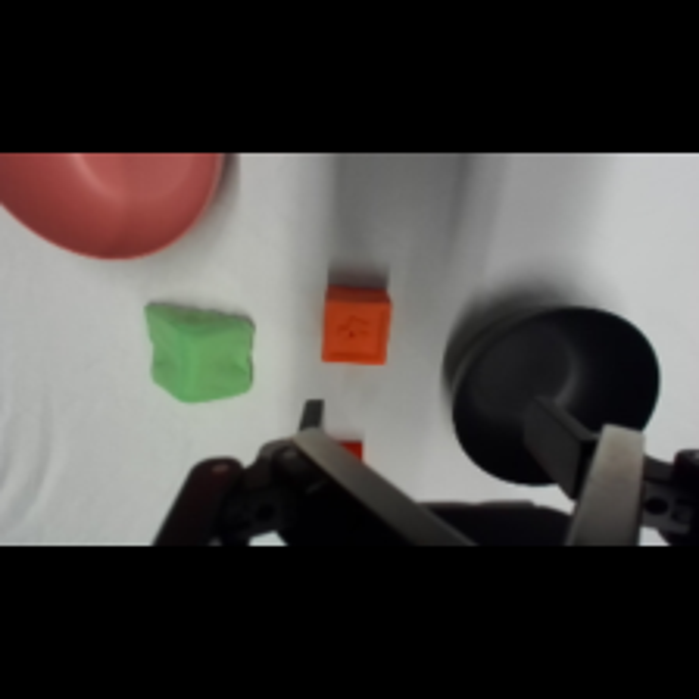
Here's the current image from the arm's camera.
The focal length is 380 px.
Question: Answer this for the image: the point at (316, 332) closer to the camera than the orange block near (357, 322)? Answer yes or no.
Answer: No.

Question: I'd like the distance from the camera to the point at (635, 269). Measure in centimetres.
Answer: The point at (635, 269) sits about 35.0 cm away.

Question: I need the actual distance from the point at (26, 450) to the orange block near (357, 322), not the on-screen one. Measure in centimetres.
Answer: I'd say 39.5 cm.

Question: Can you tell how far the point at (26, 450) is from the camera, in centimetres?
Answer: Maybe 41.1 cm.

Question: How far does the point at (400, 257) lie from the point of view of this shot, in centimetres?
Answer: 34.3 cm.

Question: In this picture, how far from the camera is the point at (266, 357), in centimetres?
Answer: About 37.7 cm.

Question: Tell me the distance from the camera to the point at (191, 379). Measure in centimetres.
Answer: I'd say 32.9 cm.

